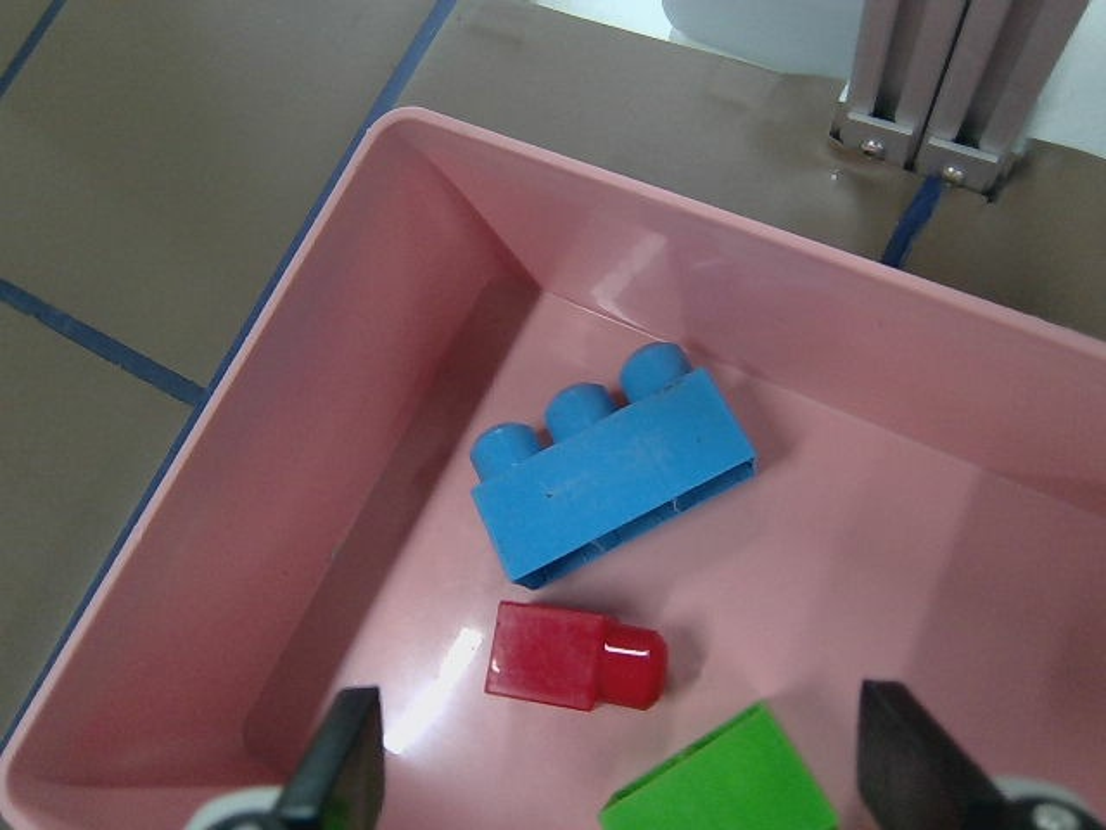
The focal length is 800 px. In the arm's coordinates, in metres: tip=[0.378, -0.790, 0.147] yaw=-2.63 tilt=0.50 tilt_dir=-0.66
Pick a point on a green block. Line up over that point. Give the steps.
Green block: at (738, 778)
Going straight down, the gripper lands at: (675, 702)
Error right in the picture ≈ 0.020 m
Error up in the picture ≈ -0.023 m
Picture right, in the arm's axes = (cos(yaw), sin(yaw)) = (cos(-2.63), sin(-2.63)) = (-0.872, -0.490)
Picture up, in the arm's axes = (-sin(yaw), cos(yaw)) = (0.490, -0.872)
Move = error right · picture right + error up · picture up = 0.020 · (-0.872, -0.490) + (-0.023) · (0.490, -0.872) = (-0.029, 0.010) m
Goal = tip + move = (0.378, -0.790) + (-0.029, 0.010) = (0.349, -0.780) m
Length of the move = √((-0.029)² + 0.010²) = 0.031 m
Lined up to begin with (within 0.02 m)? 0.031 ≥ 0.02, so no
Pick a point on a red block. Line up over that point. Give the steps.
Red block: at (555, 656)
Going straight down, the gripper lands at: (675, 702)
Error right in the picture ≈ -0.036 m
Error up in the picture ≈ 0.015 m
Picture right, in the arm's axes = (cos(yaw), sin(yaw)) = (cos(-2.63), sin(-2.63)) = (-0.872, -0.490)
Picture up, in the arm's axes = (-sin(yaw), cos(yaw)) = (0.490, -0.872)
Move = error right · picture right + error up · picture up = -0.036 · (-0.872, -0.490) + 0.015 · (0.490, -0.872) = (0.039, 0.005) m
Goal = tip + move = (0.378, -0.790) + (0.039, 0.005) = (0.417, -0.785) m
Length of the move = √(0.039² + 0.005²) = 0.039 m
Lined up to begin with (within 0.02 m)? 0.039 ≥ 0.02, so no
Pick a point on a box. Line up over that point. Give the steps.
Box: at (916, 535)
Going straight down, the gripper lands at: (675, 702)
Error right in the picture ≈ 0.089 m
Error up in the picture ≈ 0.054 m
Picture right, in the arm's axes = (cos(yaw), sin(yaw)) = (cos(-2.63), sin(-2.63)) = (-0.872, -0.490)
Picture up, in the arm's axes = (-sin(yaw), cos(yaw)) = (0.490, -0.872)
Move = error right · picture right + error up · picture up = 0.089 · (-0.872, -0.490) + 0.054 · (0.490, -0.872) = (-0.051, -0.091) m
Goal = tip + move = (0.378, -0.790) + (-0.051, -0.091) = (0.327, -0.881) m
Length of the move = √((-0.051)² + (-0.091)²) = 0.104 m
Lined up to begin with (within 0.02 m)? 0.104 ≥ 0.02, so no
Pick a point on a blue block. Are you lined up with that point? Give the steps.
Blue block: at (619, 471)
Going straight down, the gripper lands at: (675, 702)
Error right in the picture ≈ -0.011 m
Error up in the picture ≈ 0.076 m
Picture right, in the arm's axes = (cos(yaw), sin(yaw)) = (cos(-2.63), sin(-2.63)) = (-0.872, -0.490)
Picture up, in the arm's axes = (-sin(yaw), cos(yaw)) = (0.490, -0.872)
Move = error right · picture right + error up · picture up = -0.011 · (-0.872, -0.490) + 0.076 · (0.490, -0.872) = (0.047, -0.061) m
Goal = tip + move = (0.378, -0.790) + (0.047, -0.061) = (0.425, -0.851) m
Length of the move = √(0.047² + (-0.061)²) = 0.077 m
Lined up (within 0.02 m)? 0.077 ≥ 0.02, so no
